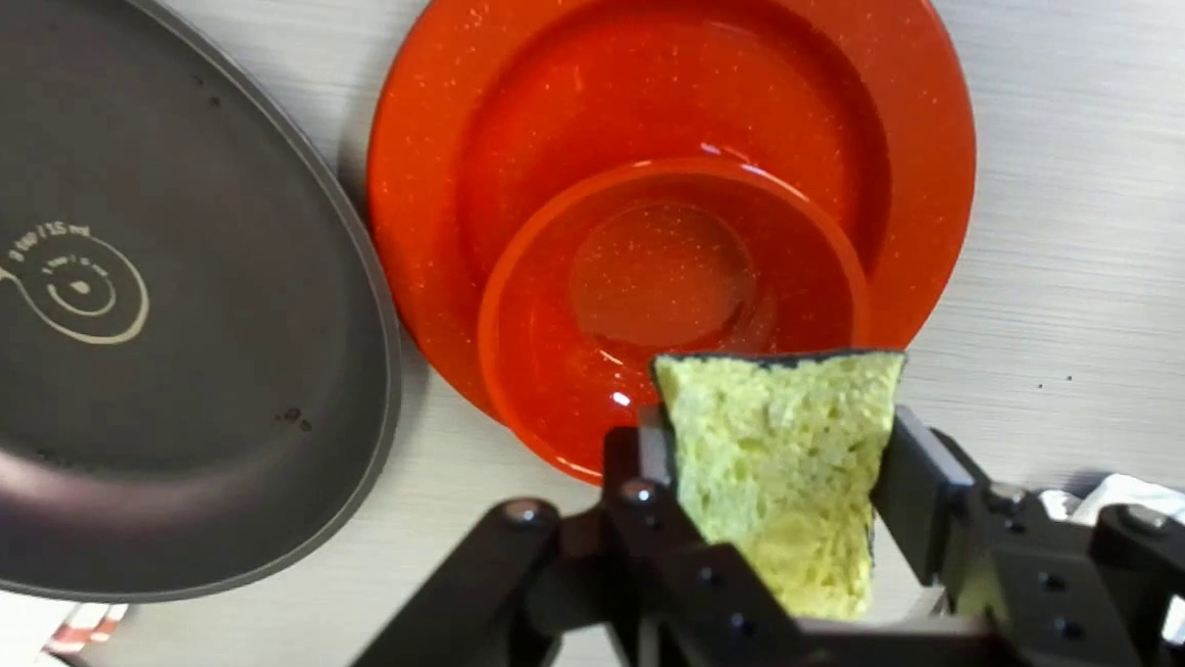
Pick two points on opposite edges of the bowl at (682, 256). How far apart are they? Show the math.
Real size ≈ 15.6 cm
Edge pixels: (486, 384), (824, 212)
Size in the image = √((824 − 486)² + (384 − 212)²) = 379 px
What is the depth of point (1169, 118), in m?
0.33
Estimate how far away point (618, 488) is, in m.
0.13
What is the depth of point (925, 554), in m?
0.14
